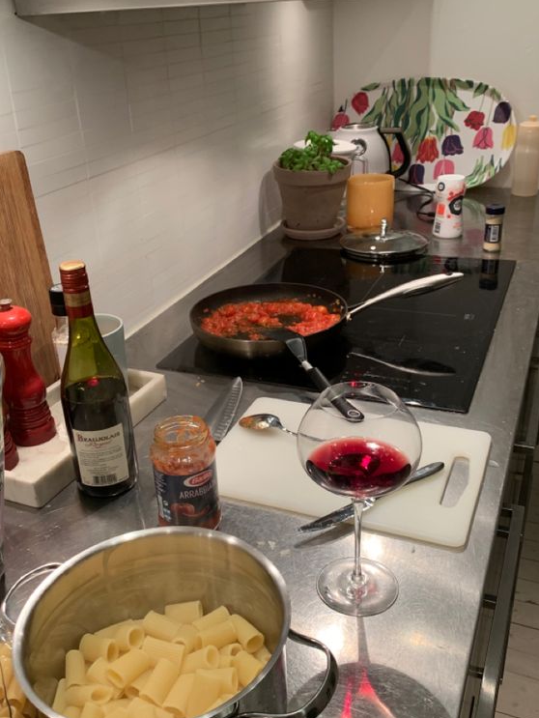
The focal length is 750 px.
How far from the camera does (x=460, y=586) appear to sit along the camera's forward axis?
87cm

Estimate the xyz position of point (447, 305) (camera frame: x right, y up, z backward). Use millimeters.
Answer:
(382, 114, -1617)

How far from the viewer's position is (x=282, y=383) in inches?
51.2

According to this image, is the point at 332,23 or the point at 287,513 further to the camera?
the point at 332,23

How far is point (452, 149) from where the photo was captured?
2.37 meters

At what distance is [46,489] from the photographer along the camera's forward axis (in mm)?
1015

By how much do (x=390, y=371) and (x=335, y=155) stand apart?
0.91 metres

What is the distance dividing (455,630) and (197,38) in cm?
136

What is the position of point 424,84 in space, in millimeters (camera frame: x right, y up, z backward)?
(484, 857, -2372)

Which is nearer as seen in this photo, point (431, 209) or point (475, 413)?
point (475, 413)

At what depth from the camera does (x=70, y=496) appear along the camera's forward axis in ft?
3.40

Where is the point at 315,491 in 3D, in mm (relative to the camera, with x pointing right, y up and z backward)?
(64, -184, -1034)

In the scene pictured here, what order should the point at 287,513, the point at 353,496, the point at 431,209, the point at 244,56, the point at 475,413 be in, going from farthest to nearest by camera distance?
the point at 431,209 > the point at 244,56 > the point at 475,413 > the point at 287,513 > the point at 353,496

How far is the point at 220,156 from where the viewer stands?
5.97 ft

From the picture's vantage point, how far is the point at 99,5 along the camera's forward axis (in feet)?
3.69

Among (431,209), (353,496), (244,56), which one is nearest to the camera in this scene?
(353,496)

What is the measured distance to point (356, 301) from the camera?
1.65 metres

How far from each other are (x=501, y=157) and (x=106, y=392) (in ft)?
5.78

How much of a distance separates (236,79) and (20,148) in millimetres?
810

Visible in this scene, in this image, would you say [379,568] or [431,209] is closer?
[379,568]

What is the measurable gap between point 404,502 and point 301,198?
119 cm

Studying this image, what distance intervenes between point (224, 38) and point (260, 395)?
962 mm

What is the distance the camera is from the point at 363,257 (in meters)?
1.88
